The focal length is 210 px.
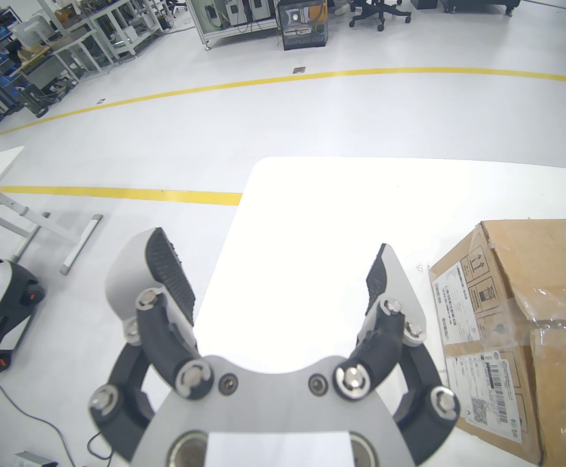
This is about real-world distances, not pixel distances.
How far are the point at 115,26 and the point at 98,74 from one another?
32.28 inches

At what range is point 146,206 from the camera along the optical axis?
1540mm

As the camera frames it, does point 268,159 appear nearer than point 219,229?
Yes

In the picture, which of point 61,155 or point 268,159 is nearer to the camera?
point 268,159

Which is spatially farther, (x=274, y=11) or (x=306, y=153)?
(x=274, y=11)

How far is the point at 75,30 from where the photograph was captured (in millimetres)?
2860

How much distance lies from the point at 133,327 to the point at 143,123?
2.784 meters

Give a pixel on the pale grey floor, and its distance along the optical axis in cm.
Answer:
(176, 132), 196.1 cm

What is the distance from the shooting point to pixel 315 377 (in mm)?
61

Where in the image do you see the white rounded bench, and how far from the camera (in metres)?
(309, 199), 0.509 metres

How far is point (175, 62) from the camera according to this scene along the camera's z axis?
2.869 metres

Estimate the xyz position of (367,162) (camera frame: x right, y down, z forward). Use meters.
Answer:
(0.233, -0.190, 0.528)

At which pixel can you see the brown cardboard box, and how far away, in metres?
(499,318), 0.204 metres

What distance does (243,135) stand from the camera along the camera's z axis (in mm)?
1743

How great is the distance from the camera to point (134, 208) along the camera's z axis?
155.4 cm

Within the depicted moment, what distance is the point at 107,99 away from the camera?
2697mm

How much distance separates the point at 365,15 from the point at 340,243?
3480 mm

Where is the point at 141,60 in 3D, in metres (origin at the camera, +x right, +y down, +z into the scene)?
(-2.205, -2.903, 3.242)

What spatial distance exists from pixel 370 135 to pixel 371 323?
67.47 inches

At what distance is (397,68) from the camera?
1.846 m
